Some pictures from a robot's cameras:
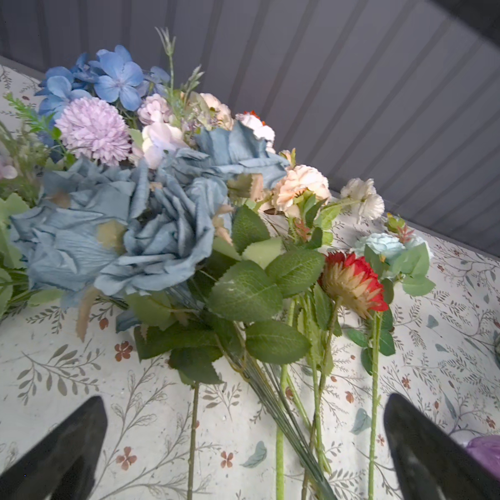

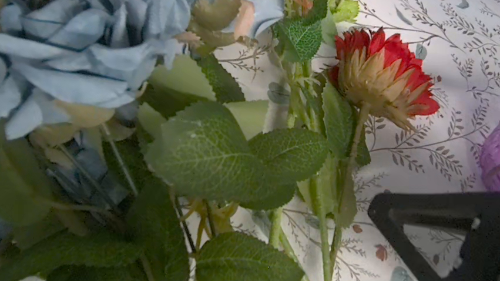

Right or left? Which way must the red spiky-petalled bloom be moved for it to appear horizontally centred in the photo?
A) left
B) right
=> A
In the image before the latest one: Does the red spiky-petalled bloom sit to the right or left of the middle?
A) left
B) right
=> B
